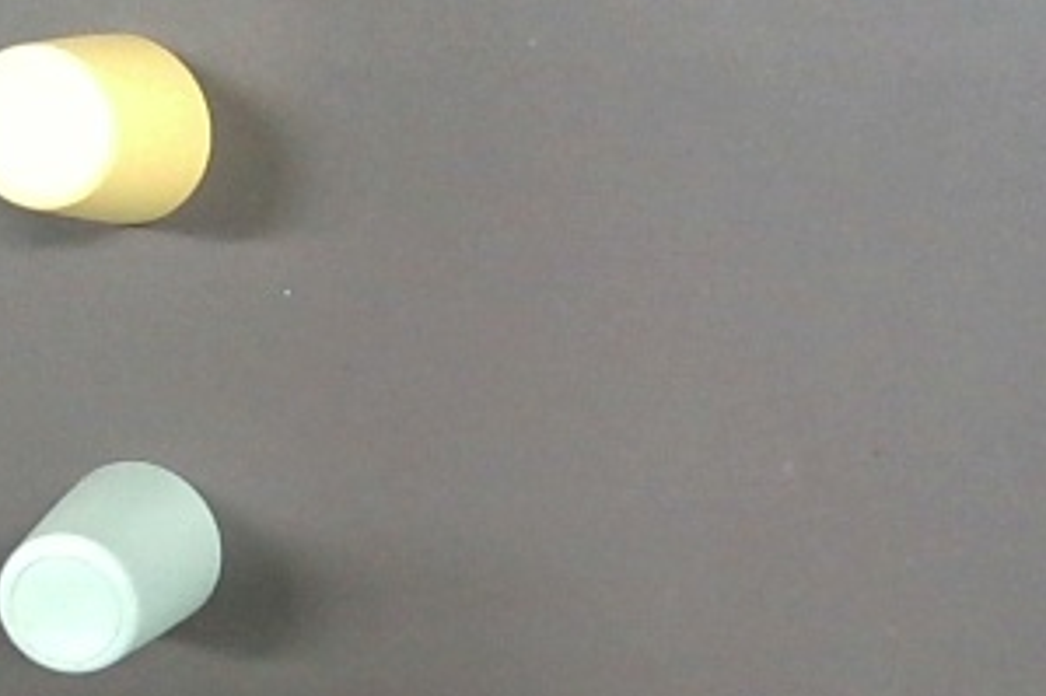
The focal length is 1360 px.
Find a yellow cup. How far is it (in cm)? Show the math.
Pixel: (82, 127)
Endpoints: (85, 36), (85, 218)
Span in the image = 218 - 36 = 182 px
Real span: about 6.4 cm
Depth = focal length * real span / span in the image = 1360 * 6.4 / 182 = 47.8 cm
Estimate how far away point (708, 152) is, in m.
0.542
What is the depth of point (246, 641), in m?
0.608
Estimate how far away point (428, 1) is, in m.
0.532
